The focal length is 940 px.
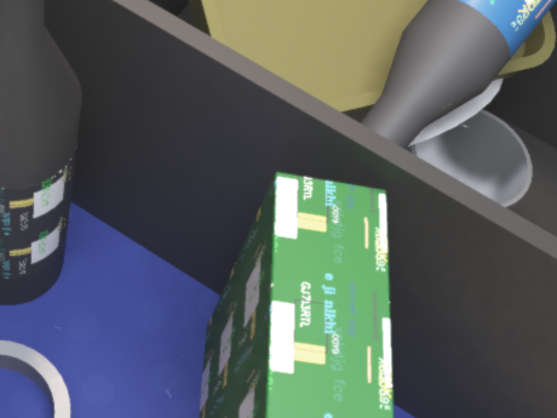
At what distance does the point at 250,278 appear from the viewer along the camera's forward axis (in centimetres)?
51.3

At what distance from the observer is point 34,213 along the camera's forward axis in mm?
532

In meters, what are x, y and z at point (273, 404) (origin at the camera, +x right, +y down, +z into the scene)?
(-0.003, 0.087, 0.421)

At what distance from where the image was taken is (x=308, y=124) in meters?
0.49

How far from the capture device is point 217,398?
0.56 metres

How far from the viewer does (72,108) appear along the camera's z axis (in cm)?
48.7

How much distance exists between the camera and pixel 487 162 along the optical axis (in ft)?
2.28

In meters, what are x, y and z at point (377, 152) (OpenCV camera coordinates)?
(0.050, -0.029, 0.486)

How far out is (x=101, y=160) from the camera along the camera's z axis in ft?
2.03

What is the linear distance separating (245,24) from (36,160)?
0.17 m

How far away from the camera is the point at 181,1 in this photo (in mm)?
781

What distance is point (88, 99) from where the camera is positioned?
0.57 metres

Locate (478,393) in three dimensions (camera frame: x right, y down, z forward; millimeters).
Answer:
(124, 115, 598)
